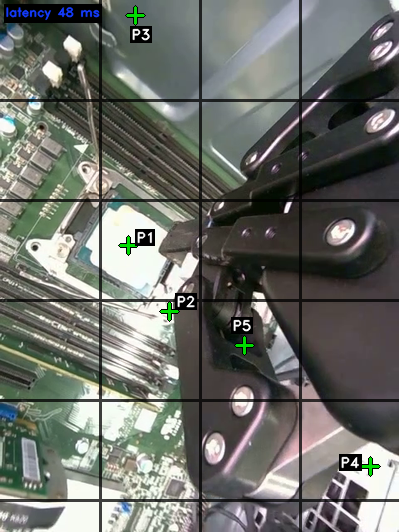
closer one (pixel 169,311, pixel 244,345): Pixel 244,345
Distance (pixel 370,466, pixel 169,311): 17.9 cm
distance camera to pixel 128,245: 20.9 cm
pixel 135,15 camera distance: 17.1 cm
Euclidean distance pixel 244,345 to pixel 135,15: 17.6 cm
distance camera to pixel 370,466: 22.9 cm
